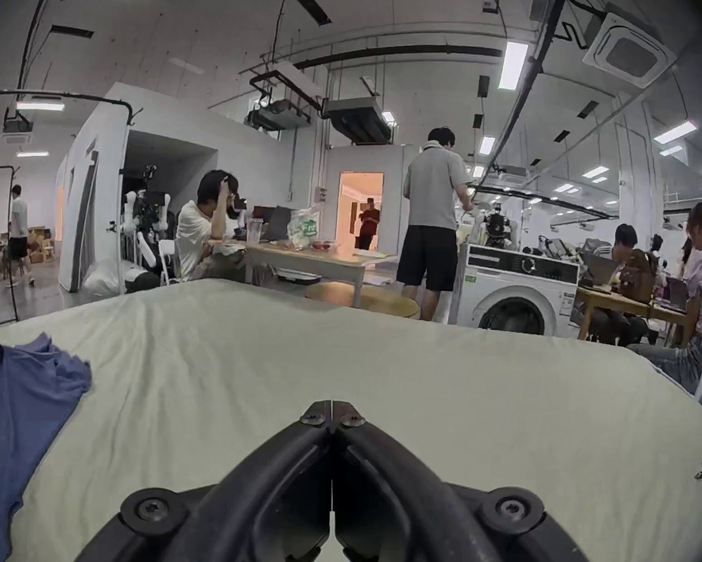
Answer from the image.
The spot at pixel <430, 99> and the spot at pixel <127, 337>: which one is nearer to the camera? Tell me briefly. I'd say the spot at pixel <127, 337>.
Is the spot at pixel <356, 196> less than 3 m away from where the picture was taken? No.
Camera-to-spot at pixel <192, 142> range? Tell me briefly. Estimated at 3.61 m.
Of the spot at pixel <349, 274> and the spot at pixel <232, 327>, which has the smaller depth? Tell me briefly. That would be the spot at pixel <232, 327>.
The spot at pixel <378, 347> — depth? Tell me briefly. Approximately 0.62 m.
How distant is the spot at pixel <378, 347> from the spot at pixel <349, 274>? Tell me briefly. 0.62 m
